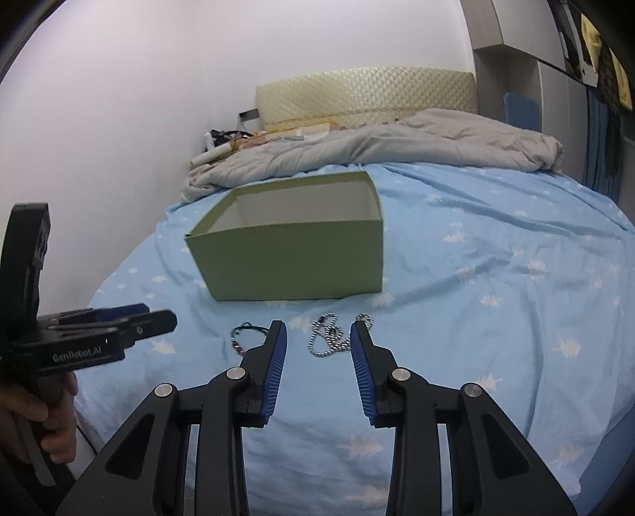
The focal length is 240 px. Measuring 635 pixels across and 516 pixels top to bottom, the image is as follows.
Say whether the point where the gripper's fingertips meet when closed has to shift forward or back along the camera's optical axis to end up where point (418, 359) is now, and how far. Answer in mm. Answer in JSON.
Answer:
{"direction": "forward", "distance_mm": 84}

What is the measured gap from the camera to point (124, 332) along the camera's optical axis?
0.385ft

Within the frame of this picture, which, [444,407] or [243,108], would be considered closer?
[444,407]

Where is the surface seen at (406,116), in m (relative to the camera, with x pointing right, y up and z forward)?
(0.691, 1.125, 1.493)

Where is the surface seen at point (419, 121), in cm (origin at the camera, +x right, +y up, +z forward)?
(57.9, 80.0, 109.0)

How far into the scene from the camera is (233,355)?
10.15 inches

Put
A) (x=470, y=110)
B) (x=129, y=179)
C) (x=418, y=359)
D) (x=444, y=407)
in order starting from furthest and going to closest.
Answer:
(x=470, y=110)
(x=129, y=179)
(x=418, y=359)
(x=444, y=407)

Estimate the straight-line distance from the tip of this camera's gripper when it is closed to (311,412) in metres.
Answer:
0.11

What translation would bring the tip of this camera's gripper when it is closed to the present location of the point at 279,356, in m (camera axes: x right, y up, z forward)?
(-0.016, -0.003, -0.030)

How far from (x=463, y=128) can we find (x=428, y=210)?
809mm

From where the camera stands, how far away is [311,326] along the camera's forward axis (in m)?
0.27

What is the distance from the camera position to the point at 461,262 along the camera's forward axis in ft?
1.03

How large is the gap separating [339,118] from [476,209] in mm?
1555

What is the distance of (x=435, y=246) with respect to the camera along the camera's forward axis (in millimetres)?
356

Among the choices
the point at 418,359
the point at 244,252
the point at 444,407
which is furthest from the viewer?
the point at 244,252

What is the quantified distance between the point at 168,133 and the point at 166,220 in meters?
0.98

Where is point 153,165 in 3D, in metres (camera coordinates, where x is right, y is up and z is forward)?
(-0.955, 0.590, 1.120)

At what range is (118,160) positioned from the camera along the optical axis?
2.781 ft

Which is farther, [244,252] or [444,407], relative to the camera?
[244,252]

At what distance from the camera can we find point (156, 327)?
0.496ft

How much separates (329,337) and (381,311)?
68mm

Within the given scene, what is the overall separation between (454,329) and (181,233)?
64.0 centimetres

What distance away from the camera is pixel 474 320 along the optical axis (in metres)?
0.23

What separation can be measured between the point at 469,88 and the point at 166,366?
7.547ft

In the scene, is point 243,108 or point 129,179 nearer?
point 129,179

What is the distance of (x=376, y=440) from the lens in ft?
0.52

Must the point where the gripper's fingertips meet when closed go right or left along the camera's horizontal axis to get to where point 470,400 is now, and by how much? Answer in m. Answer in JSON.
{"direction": "right", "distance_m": 0.048}
